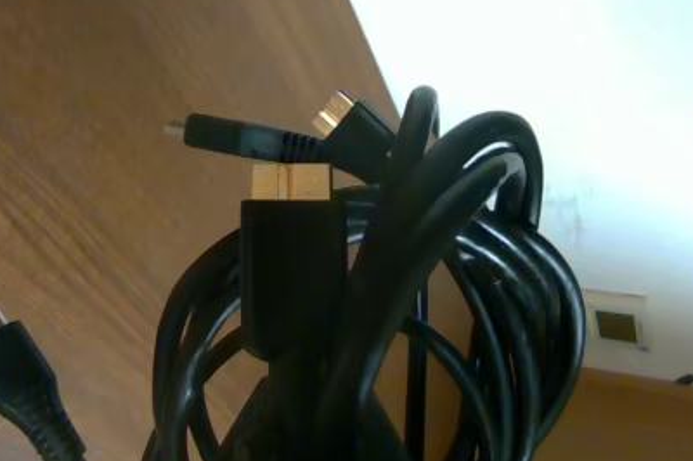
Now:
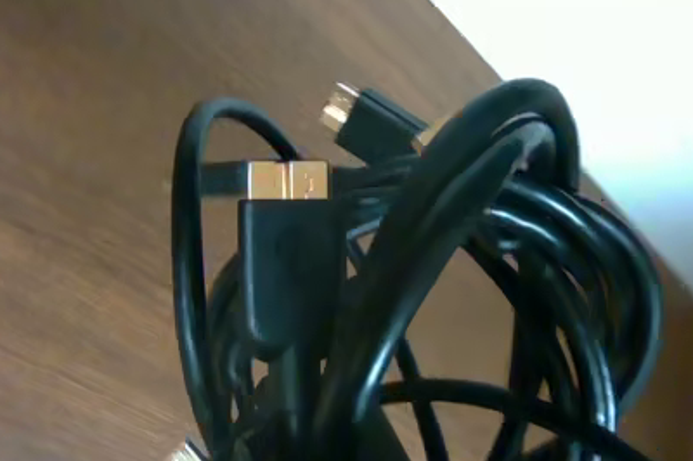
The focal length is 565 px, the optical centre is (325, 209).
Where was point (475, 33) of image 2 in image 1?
[382, 52]
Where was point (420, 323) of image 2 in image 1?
hidden
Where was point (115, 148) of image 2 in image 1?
out of view
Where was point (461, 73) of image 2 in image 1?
[359, 85]
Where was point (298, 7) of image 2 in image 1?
out of view
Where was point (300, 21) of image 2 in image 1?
out of view
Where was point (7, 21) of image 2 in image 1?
out of view
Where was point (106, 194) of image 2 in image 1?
out of view
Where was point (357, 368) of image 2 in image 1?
on the gripper
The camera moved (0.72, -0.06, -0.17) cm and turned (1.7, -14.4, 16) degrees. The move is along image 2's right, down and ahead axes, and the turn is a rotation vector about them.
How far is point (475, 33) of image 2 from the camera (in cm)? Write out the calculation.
Match in image 1: (382, 52)
Lens distortion: small
With the camera's turn undone = (382, 52) rotated by (-1.7, 14.4, -16) degrees = (483, 32)
Parallax in x = 483 - 475 = 8 px, too small to triangulate
Depth by eye ≈ 63.2 cm
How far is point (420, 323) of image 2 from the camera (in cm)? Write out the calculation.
Match in image 1: hidden, so can't triangulate
Depth by eye ≈ 51.2 cm
